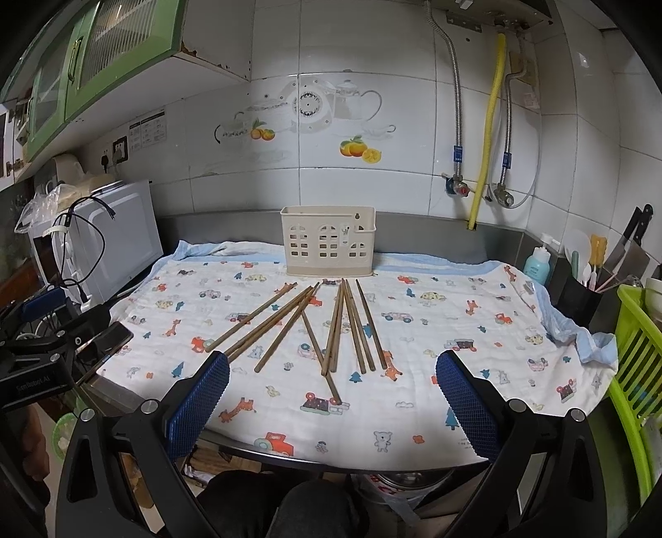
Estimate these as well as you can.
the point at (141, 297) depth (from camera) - 0.474 m
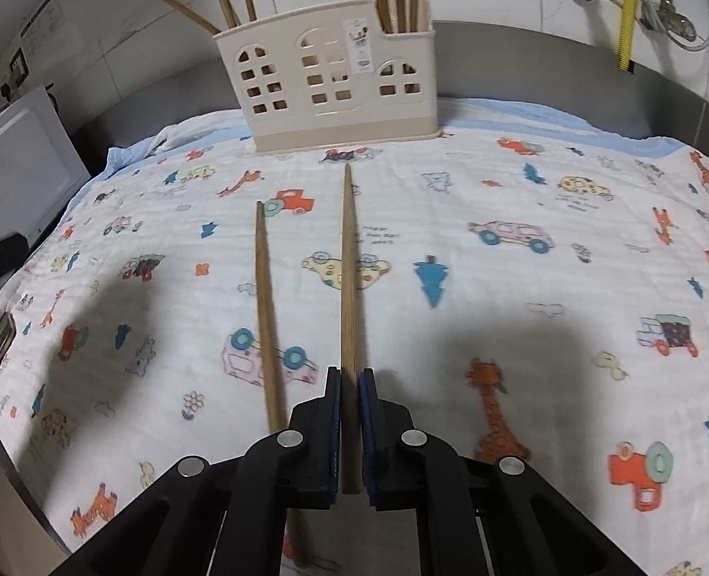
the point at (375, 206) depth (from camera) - 0.214 m
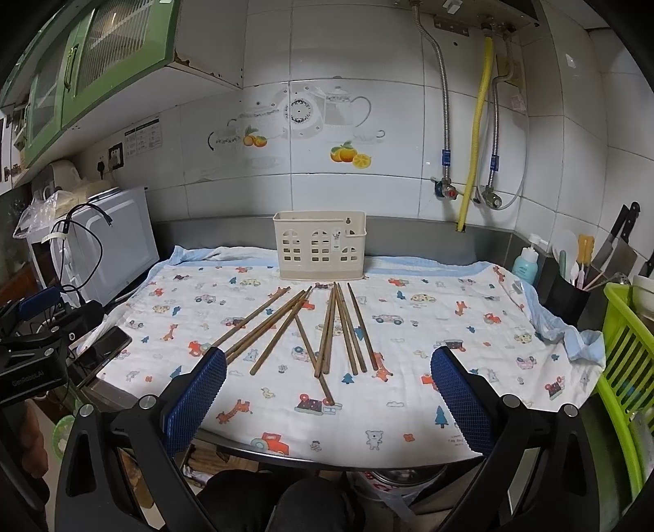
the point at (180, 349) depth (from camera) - 0.364 m
